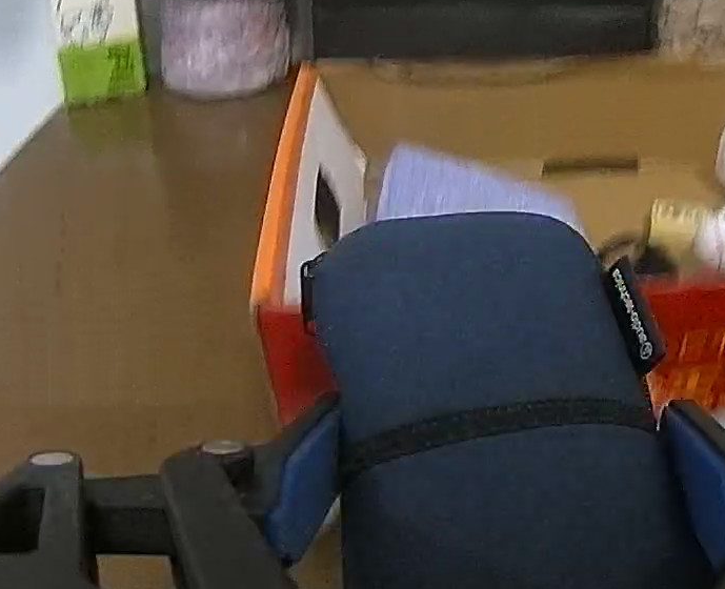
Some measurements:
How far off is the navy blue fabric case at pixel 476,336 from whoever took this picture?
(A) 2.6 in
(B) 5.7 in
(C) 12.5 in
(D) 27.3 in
B

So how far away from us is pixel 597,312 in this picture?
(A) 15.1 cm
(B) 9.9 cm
A

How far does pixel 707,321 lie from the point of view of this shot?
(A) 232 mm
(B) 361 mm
A

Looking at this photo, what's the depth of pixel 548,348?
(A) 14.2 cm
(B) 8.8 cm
A

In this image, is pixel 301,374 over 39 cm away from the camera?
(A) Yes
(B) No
B

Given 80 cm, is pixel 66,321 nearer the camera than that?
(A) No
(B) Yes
B

